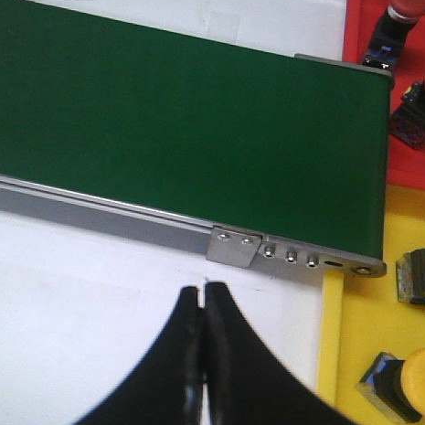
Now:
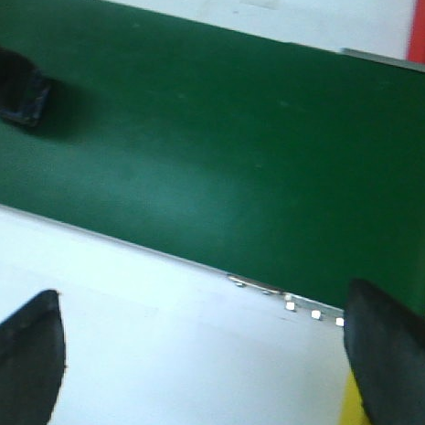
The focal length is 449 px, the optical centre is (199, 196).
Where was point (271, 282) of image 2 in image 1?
[252, 227]
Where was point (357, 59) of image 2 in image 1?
[304, 61]
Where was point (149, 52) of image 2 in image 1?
[134, 54]
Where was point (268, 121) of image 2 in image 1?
[238, 104]
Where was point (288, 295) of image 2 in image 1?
[267, 237]
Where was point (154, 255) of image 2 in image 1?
[135, 242]
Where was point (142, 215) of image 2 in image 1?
[133, 180]
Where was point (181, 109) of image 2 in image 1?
[164, 96]
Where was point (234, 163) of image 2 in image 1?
[212, 137]
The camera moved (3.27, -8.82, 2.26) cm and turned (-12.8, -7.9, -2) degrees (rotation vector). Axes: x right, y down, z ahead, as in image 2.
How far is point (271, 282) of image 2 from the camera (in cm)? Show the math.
Match in image 1: (252, 227)
Lens distortion: small
With the camera's turn undone = (252, 227) rotated by (12.8, 7.9, 2) degrees = (318, 128)
Disparity in y = 128 − 282 = -154 px
Pixels from centre = 128 − 196 = -68 px
Depth = (focal length × move down − pixels from centre × move ahead) / disparity = (449 × (-8.82) − (-68) × 2.26) / (-154) = (-3960.18 − (-153.68)) / (-154) = -3806.5 / (-154) = 24.7 cm
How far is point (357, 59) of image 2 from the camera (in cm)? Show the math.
Match in image 1: (304, 61)
Lens distortion: small
With the camera's turn undone = (304, 61) rotated by (12.8, 7.9, 2) degrees = (394, -63)
Disparity in y = -63 − 59 = -122 px
Pixels from centre = -63 − 196 = -259 px
Depth = (focal length × move down − pixels from centre × move ahead) / disparity = (449 × (-8.82) − (-259) × 2.26) / (-122) = (-3960.18 − (-585.34)) / (-122) = -3374.84 / (-122) = 27.7 cm
